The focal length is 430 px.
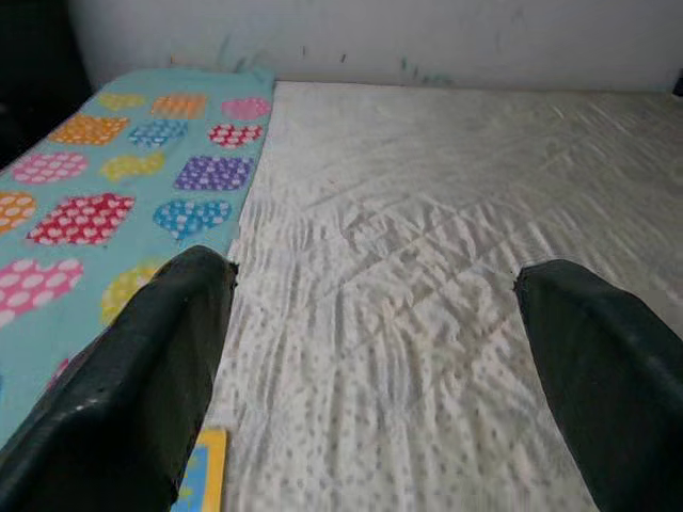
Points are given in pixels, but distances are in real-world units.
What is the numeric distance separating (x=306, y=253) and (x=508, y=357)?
312 mm

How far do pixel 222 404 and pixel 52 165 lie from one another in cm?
65.0

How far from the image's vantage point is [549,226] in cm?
73.9

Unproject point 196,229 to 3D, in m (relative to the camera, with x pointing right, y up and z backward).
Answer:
(-0.227, 0.034, -0.693)

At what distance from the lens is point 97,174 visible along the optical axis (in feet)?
2.68

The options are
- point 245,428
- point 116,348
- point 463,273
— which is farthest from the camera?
point 463,273

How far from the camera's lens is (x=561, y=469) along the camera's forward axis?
1.345 feet

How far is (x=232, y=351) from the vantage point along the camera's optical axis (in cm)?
50.8

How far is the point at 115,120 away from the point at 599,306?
112.1 cm

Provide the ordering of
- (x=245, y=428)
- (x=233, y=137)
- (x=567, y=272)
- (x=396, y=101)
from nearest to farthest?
(x=567, y=272) → (x=245, y=428) → (x=233, y=137) → (x=396, y=101)

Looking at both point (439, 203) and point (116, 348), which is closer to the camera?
point (116, 348)

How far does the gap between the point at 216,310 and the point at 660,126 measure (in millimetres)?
1378

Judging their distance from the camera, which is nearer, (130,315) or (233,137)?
(130,315)

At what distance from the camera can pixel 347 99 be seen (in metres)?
1.19

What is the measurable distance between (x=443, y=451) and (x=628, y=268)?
17.52 inches

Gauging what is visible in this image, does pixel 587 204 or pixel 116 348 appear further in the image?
pixel 587 204

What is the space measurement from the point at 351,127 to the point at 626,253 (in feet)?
2.07

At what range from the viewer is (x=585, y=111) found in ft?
3.94

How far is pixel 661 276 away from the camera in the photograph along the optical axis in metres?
0.65

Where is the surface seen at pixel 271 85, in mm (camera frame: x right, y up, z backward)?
(-191, 459, -1214)

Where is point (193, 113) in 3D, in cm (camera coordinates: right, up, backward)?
(-35.1, 33.0, -104.8)

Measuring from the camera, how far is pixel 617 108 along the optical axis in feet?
4.00

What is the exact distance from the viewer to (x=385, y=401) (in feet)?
1.52
